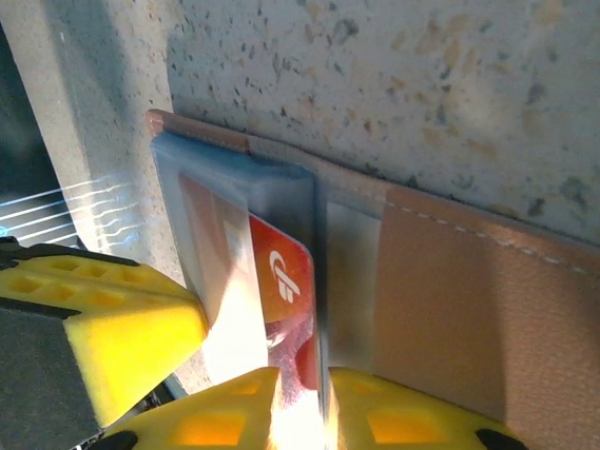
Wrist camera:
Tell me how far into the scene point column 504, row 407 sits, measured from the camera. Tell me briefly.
64mm from the camera.
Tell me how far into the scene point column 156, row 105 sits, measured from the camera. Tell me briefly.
149mm from the camera.
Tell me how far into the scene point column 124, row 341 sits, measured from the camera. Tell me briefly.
115mm from the camera.
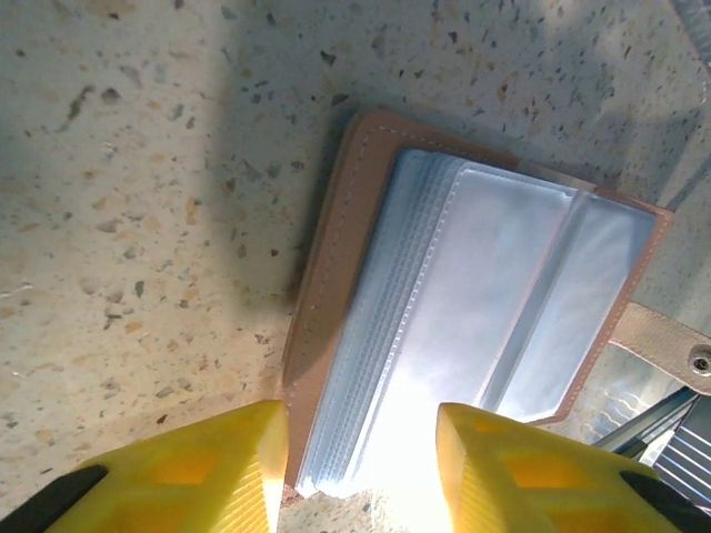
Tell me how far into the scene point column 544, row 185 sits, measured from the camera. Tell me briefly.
110mm from the camera.
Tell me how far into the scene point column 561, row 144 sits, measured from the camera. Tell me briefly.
132mm from the camera.
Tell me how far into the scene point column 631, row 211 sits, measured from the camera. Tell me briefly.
153mm from the camera.
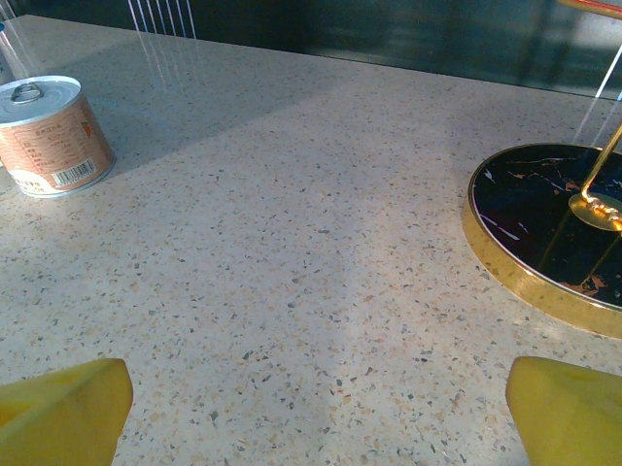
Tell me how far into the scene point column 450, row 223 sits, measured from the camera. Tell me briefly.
254mm from the camera.
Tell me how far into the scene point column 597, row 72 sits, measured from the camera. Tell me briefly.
363mm from the camera.
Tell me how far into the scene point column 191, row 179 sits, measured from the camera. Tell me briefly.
299mm from the camera.
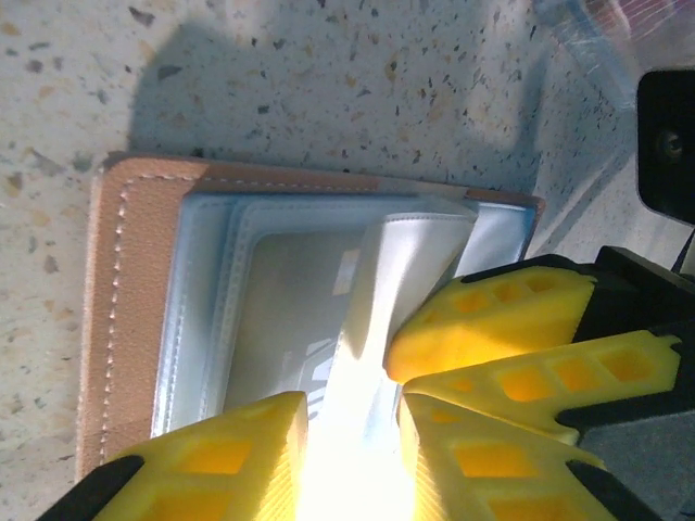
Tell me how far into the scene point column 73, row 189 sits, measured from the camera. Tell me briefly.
62mm from the camera.
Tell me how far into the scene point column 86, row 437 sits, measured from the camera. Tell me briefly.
81mm from the camera.
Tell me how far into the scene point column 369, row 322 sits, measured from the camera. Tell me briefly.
113mm from the camera.
